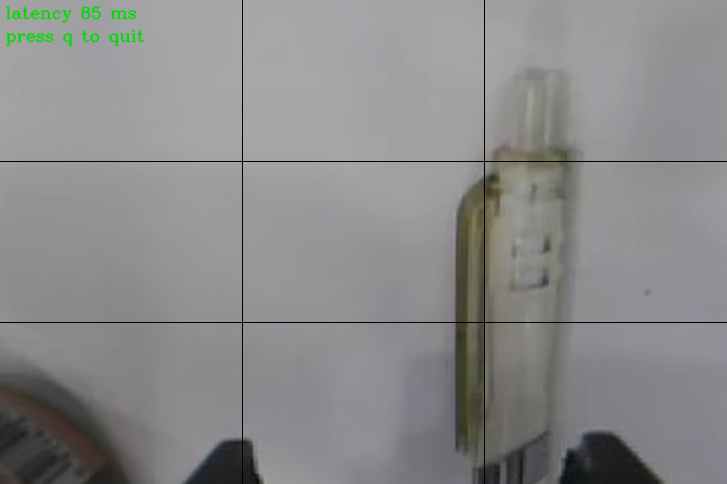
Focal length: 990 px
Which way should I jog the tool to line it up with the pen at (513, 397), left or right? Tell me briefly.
Right for the pen at (513, 397).
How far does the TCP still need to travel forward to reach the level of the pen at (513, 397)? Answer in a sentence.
The pen at (513, 397) is 2.3 cm ahead.
